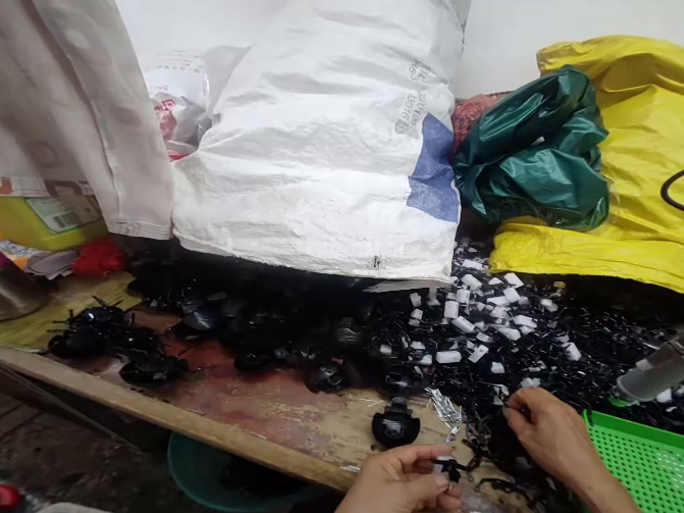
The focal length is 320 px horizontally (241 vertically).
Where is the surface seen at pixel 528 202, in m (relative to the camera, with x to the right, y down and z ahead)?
(0.301, -0.116, 0.488)

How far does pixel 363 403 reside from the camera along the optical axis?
1.182 ft

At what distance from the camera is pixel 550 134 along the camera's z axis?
47.9 centimetres

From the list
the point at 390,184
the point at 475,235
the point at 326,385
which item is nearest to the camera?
the point at 326,385

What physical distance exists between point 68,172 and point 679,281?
2.493ft

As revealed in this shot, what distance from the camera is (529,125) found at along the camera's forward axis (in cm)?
44.6

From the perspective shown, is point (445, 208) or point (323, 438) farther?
point (445, 208)

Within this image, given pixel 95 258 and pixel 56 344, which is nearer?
pixel 56 344

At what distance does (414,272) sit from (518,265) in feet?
0.687

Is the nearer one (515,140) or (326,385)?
(326,385)

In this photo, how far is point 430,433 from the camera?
1.047ft

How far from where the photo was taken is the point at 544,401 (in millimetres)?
253

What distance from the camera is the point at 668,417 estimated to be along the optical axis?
0.305 m

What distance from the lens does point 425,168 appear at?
18.59 inches

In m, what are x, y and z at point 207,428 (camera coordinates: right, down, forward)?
(-0.135, 0.235, 0.343)

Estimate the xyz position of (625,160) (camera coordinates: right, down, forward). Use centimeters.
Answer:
(44.9, -20.3, 46.0)

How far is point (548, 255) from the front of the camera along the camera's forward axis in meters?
0.444

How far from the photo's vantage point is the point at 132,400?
0.376 m

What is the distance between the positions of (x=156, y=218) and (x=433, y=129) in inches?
16.51

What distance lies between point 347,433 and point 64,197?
48.2cm

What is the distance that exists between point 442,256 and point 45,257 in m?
0.591

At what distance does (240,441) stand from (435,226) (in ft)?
1.266

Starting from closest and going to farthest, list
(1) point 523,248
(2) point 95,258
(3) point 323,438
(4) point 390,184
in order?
1. (3) point 323,438
2. (4) point 390,184
3. (1) point 523,248
4. (2) point 95,258
